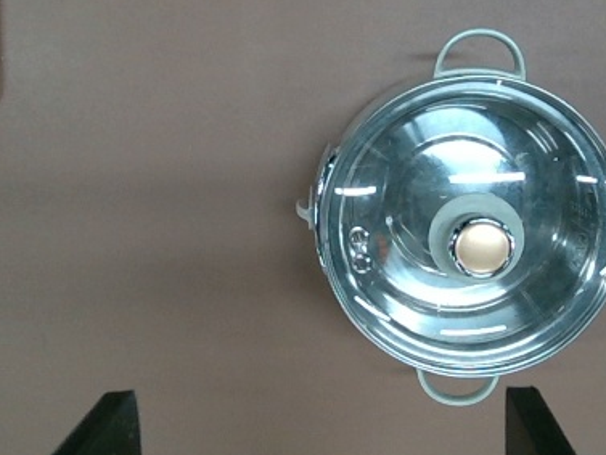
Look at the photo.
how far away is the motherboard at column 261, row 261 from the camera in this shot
Not in the image
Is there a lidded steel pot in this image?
Yes
